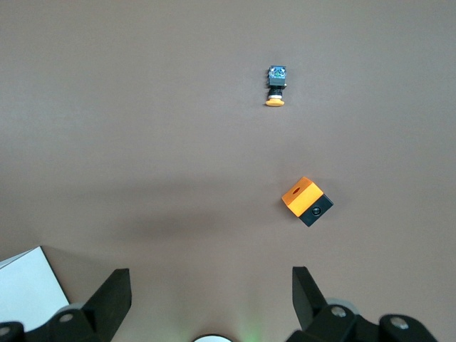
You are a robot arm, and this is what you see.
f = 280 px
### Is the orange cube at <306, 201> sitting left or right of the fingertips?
Right.

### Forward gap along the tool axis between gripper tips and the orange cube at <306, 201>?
0.391 meters.

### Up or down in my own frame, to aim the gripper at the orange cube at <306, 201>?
Down.

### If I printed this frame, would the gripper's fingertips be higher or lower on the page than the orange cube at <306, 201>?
Lower.

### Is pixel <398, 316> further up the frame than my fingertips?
No.

